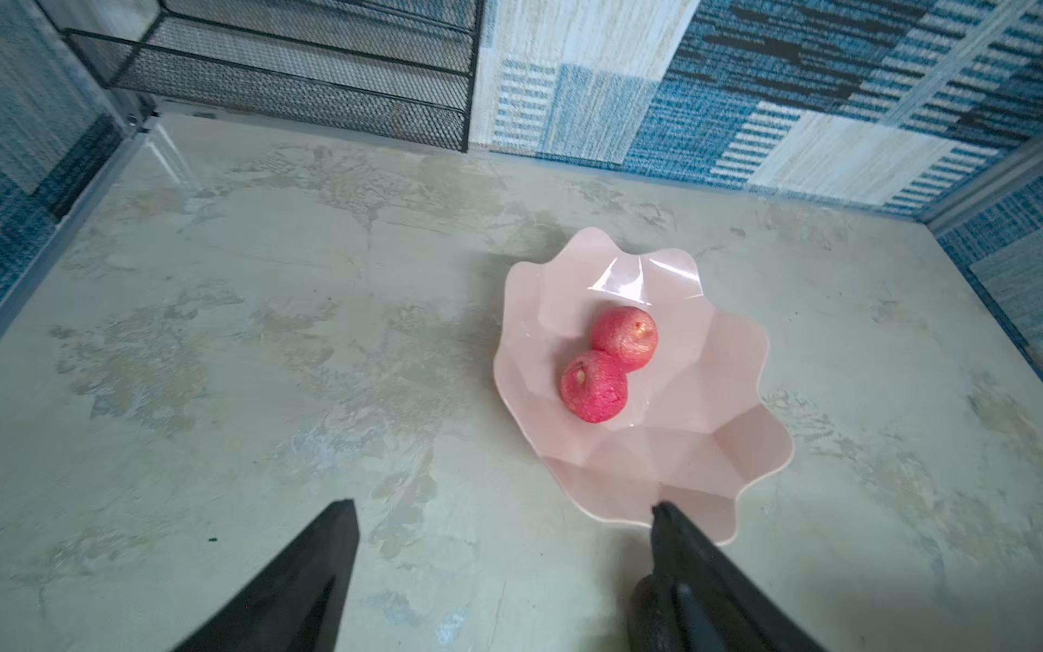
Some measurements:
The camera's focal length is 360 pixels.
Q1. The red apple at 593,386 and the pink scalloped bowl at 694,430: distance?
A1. 11.2 cm

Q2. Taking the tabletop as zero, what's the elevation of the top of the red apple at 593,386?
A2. 5.8 cm

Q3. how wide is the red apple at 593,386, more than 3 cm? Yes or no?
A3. yes

